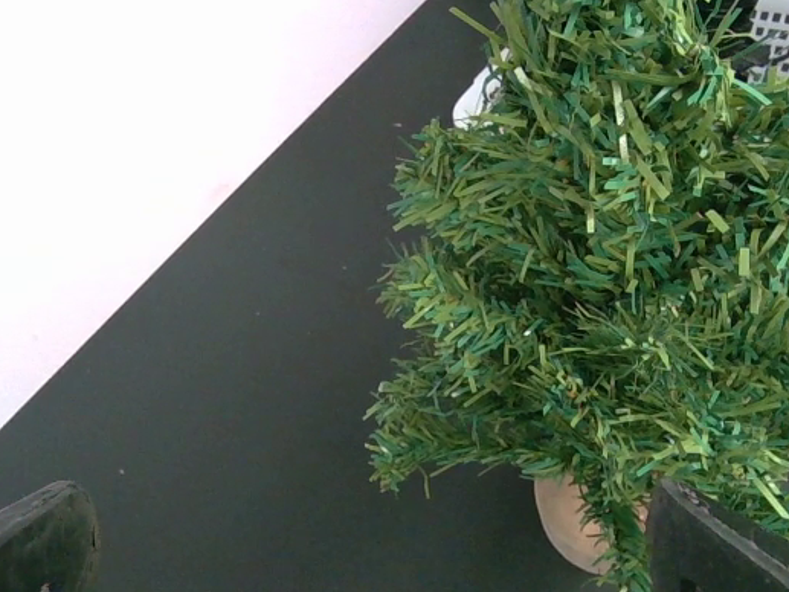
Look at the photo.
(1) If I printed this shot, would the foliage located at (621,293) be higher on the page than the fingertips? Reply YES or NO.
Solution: YES
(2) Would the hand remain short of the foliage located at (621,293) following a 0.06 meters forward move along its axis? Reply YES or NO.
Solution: YES
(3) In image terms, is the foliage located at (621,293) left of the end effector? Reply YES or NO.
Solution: NO
